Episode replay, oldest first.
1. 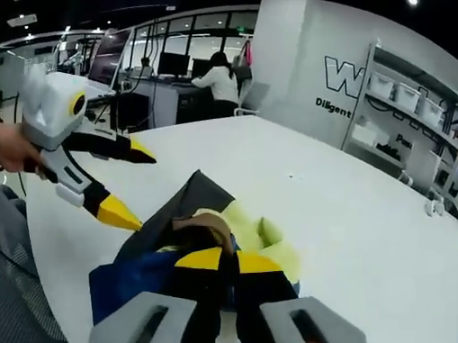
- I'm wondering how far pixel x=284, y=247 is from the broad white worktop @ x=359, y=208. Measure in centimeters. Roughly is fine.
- Around 36 centimeters, point to point.
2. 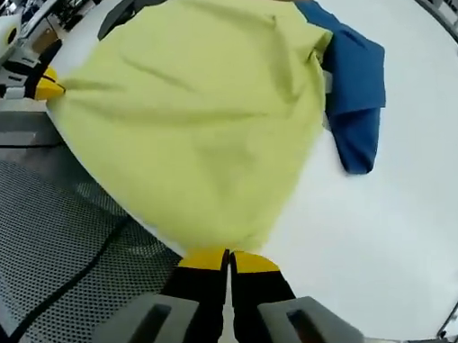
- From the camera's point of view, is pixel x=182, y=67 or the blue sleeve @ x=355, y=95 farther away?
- Pixel x=182, y=67 is further.
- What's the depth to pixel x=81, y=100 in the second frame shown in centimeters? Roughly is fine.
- Looks like 19 centimeters.
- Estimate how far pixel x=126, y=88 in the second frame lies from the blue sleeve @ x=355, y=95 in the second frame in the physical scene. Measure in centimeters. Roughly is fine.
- Approximately 24 centimeters.
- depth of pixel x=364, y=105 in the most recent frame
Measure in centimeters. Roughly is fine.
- It's about 14 centimeters away.
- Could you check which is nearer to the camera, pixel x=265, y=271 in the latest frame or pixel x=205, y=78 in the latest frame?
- It looks like pixel x=265, y=271 in the latest frame is nearer.
